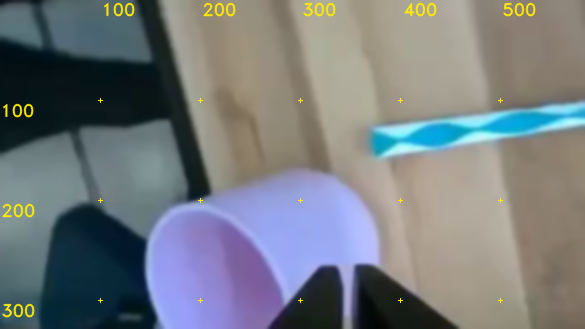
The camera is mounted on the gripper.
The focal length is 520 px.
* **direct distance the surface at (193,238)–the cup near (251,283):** 43 mm
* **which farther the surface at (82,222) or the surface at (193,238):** The surface at (82,222)
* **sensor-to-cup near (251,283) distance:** 281 mm
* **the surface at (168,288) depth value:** 256 mm
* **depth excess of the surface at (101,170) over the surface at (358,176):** 1182 mm
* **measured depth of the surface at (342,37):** 259 mm
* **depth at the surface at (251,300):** 278 mm
